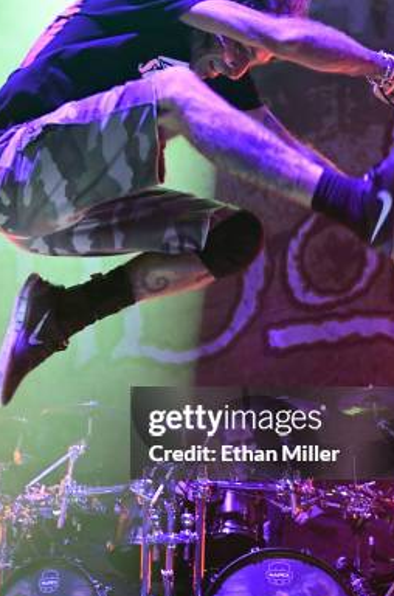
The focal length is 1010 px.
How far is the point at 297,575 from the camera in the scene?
3634 mm

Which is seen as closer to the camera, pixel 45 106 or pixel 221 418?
pixel 45 106

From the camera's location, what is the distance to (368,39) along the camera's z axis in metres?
4.70

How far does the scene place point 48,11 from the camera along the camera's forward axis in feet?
16.6

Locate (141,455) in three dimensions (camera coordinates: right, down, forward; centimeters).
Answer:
(-23, 65, 415)

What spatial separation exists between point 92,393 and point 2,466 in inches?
21.2

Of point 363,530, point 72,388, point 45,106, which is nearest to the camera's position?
point 45,106

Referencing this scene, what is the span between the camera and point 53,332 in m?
2.84

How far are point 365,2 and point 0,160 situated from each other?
285 centimetres

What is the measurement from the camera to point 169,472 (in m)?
4.03

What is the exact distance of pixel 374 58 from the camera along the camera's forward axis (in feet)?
7.44

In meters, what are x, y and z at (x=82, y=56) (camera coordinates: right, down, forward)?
(-0.29, -0.61, 2.52)

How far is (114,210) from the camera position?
8.65 ft

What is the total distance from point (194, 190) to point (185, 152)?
0.21 m

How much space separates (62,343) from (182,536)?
134cm

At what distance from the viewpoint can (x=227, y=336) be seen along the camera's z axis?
182 inches

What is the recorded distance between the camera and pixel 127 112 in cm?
224

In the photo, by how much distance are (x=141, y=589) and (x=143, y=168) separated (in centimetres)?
214

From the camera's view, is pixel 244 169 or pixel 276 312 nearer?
pixel 244 169

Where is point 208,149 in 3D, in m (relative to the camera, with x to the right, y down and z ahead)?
(0.02, -0.31, 2.11)

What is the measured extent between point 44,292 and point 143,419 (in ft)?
4.92

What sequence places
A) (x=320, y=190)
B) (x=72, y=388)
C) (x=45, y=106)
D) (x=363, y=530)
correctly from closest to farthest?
(x=320, y=190) → (x=45, y=106) → (x=363, y=530) → (x=72, y=388)

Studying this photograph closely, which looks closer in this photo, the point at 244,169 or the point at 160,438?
the point at 244,169
